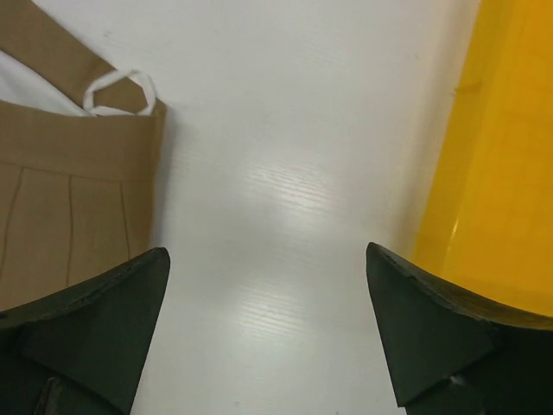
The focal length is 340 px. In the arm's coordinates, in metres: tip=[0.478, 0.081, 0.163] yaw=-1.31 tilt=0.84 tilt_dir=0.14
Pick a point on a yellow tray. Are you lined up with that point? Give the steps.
Yellow tray: at (485, 238)
Where the gripper would land if it went straight down: (251, 228)
Gap right in the image ~ 0.204 m
Gap up in the image ~ -0.014 m
Image right, in the arm's axes = (cos(yaw), sin(yaw)) = (cos(-1.31), sin(-1.31)) = (0.258, -0.966)
Image up, in the arm's axes = (-sin(yaw), cos(yaw)) = (0.966, 0.258)
Move = gap right * image right + gap up * image up = 0.204 * (0.258, -0.966) + (-0.014) * (0.966, 0.258) = (0.039, -0.201) m
Target = tip + move = (0.478, 0.081) + (0.039, -0.201) = (0.517, -0.120) m
Distance to move = sqrt(0.039**2 + (-0.201)**2) = 0.205 m
Lined up (within 0.02 m)? 0.205 >= 0.02, so no
